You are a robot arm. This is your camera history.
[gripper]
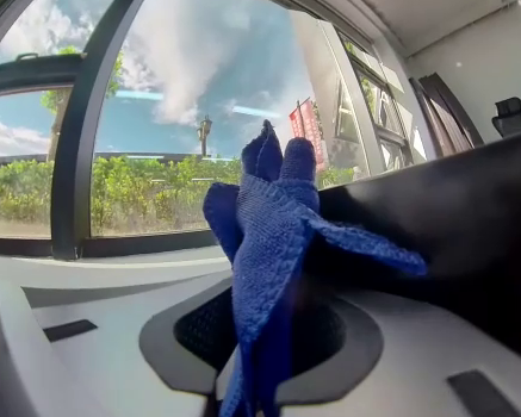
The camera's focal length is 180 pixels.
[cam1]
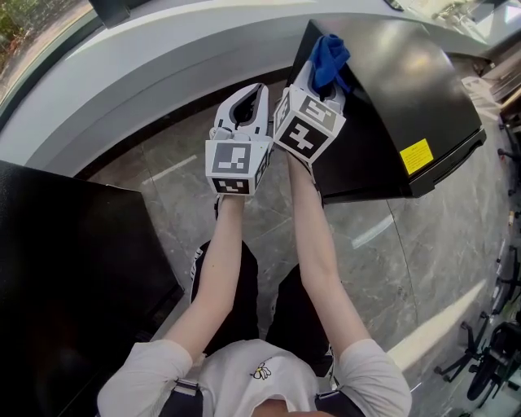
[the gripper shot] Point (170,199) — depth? 657 millimetres
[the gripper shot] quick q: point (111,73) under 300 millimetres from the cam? no
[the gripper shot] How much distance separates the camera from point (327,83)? 1238 millimetres
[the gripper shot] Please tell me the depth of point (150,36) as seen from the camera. 545 millimetres
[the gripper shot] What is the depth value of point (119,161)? 554 millimetres
